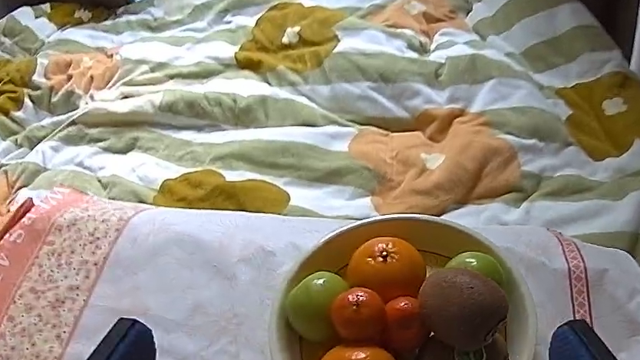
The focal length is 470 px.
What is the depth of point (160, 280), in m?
0.422
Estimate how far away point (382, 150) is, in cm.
78.0
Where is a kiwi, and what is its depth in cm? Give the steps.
Location: (465, 308)
Edge pixels: (439, 339), (481, 274)
Size in the image = sqrt((481 - 439)**2 + (339 - 274)**2) = 77 px
Physical size ~ 5.1 cm
Depth = focal length * physical size / size in the image = 470 * 5.1 / 77 = 31.1 cm
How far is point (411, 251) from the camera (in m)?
0.359
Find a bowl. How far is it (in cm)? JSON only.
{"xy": [440, 239], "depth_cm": 39.8}
